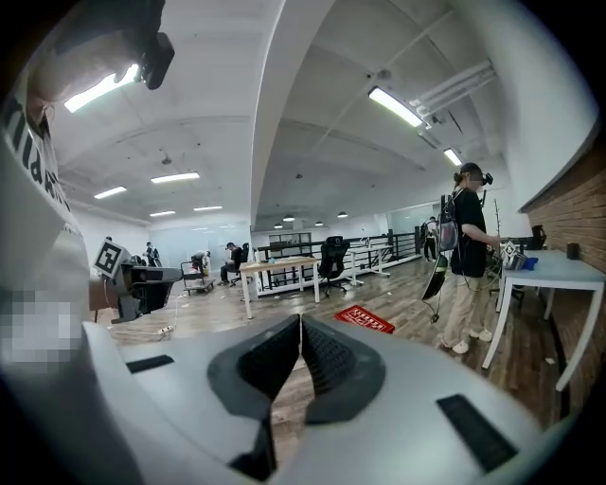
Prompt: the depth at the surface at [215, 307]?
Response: I'd say 231.3 cm.

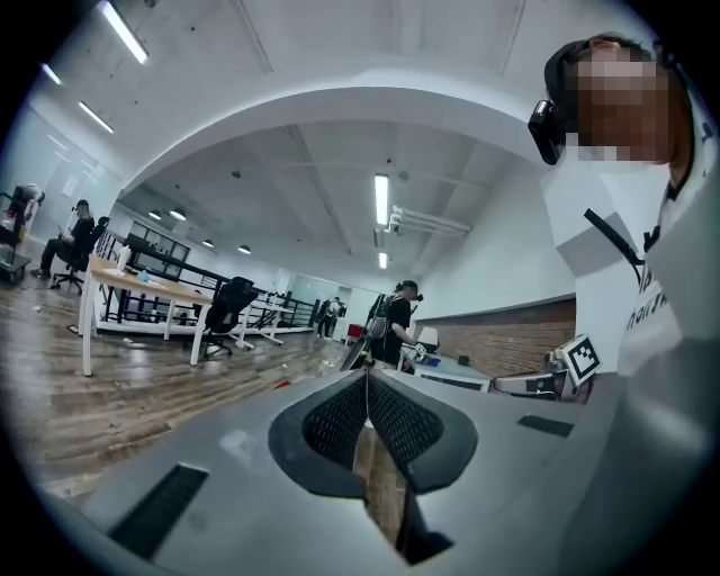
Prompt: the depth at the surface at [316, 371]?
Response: I'd say 256.4 cm.

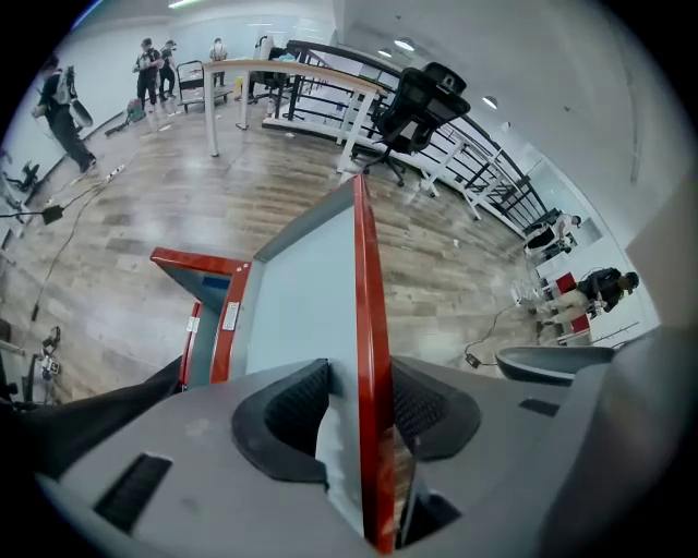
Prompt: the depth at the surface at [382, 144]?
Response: I'd say 177.1 cm.

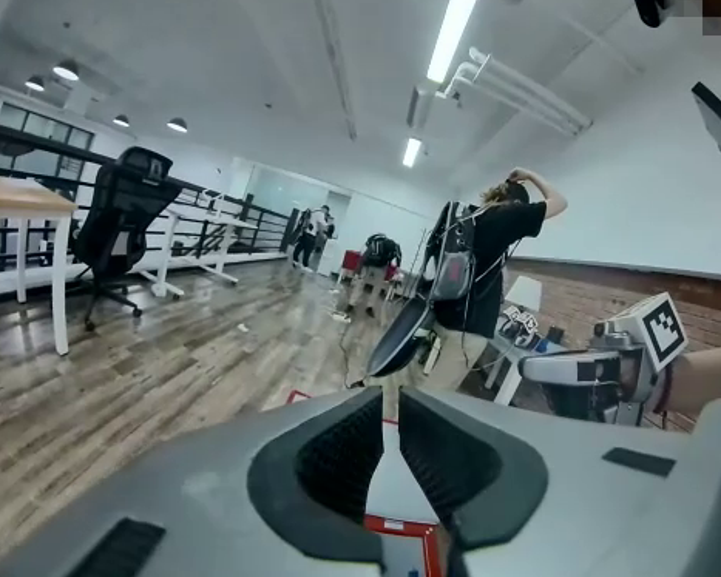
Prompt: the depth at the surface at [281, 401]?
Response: I'd say 126.7 cm.

